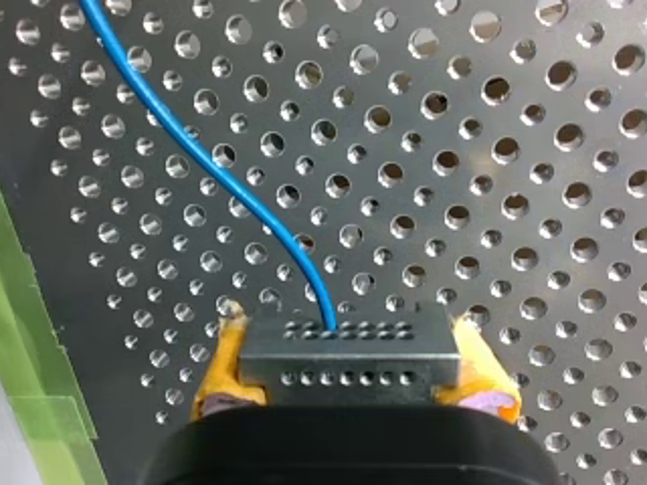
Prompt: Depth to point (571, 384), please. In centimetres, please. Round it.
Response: 23 cm

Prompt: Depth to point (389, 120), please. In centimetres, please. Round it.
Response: 22 cm

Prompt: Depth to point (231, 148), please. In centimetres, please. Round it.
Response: 23 cm

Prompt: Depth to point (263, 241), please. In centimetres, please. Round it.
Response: 24 cm

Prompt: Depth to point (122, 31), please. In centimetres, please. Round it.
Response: 22 cm

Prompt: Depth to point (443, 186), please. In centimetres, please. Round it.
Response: 22 cm

